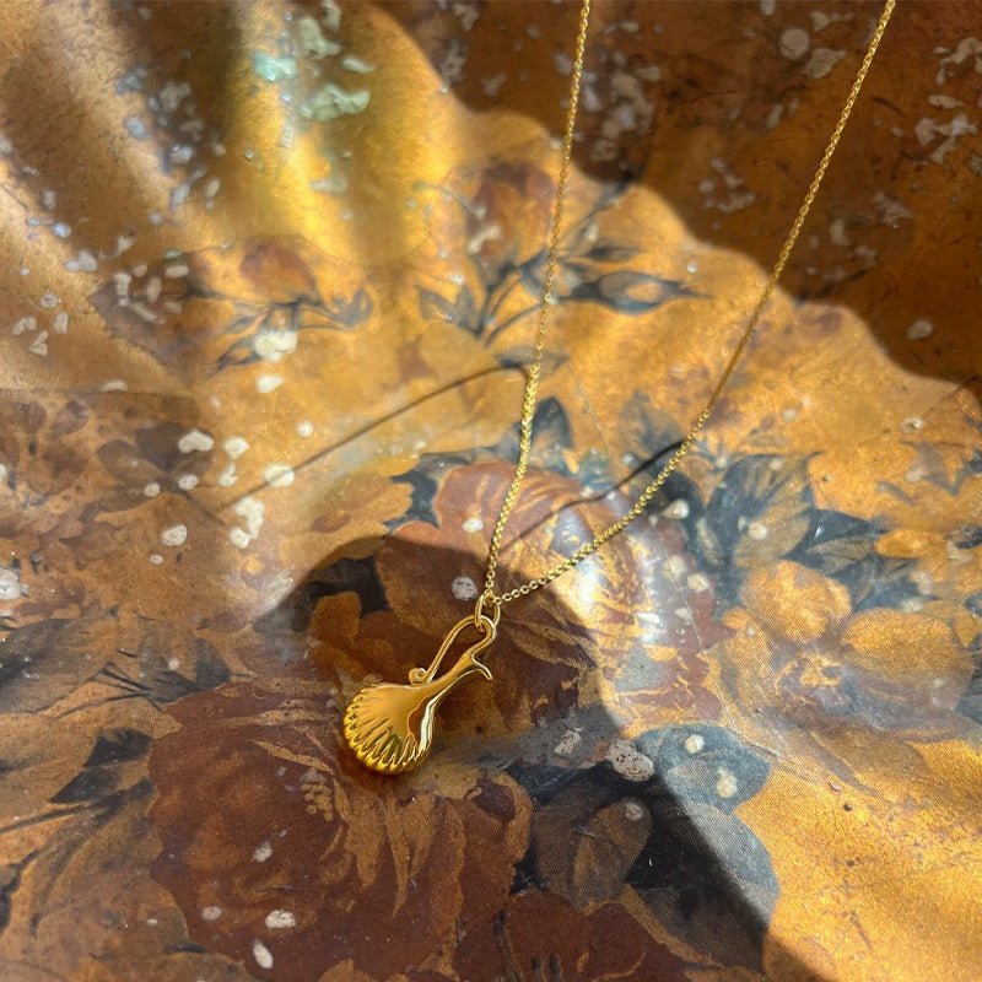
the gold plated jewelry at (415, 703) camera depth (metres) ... 0.20
